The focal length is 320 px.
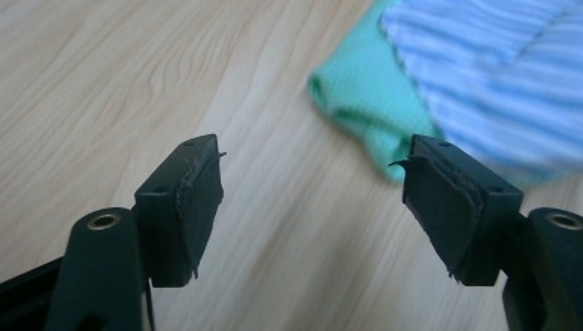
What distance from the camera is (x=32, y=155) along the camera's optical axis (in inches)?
6.11

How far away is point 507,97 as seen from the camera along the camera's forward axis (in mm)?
138

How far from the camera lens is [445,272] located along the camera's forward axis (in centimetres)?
12.3

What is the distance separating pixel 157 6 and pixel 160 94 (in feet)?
0.238

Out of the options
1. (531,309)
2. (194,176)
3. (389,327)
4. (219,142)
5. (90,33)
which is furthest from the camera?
(90,33)

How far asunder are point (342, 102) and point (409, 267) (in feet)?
0.241

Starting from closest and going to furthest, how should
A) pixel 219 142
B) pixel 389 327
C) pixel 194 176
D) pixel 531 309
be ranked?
1. pixel 531 309
2. pixel 194 176
3. pixel 389 327
4. pixel 219 142

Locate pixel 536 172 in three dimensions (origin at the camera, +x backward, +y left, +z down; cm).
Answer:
(-13.4, -10.2, 0.3)

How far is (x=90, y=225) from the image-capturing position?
7.0cm

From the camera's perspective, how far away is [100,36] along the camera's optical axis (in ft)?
0.629

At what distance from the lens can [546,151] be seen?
13.2cm

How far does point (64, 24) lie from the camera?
7.80 inches

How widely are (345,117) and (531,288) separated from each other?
9.9 cm

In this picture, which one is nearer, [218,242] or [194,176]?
[194,176]

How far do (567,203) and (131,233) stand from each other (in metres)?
0.161

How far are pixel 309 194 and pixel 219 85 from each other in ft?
0.252

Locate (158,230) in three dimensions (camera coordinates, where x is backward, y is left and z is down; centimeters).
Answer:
(-7.3, 3.0, 1.5)

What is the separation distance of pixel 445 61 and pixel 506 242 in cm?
9.8

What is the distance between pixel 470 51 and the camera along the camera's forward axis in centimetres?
15.1

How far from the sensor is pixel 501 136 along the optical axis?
0.410ft

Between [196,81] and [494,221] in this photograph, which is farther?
[196,81]

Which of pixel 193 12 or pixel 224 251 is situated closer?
pixel 224 251

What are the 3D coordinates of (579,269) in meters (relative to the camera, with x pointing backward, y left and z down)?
(-0.054, -0.049, 0.018)
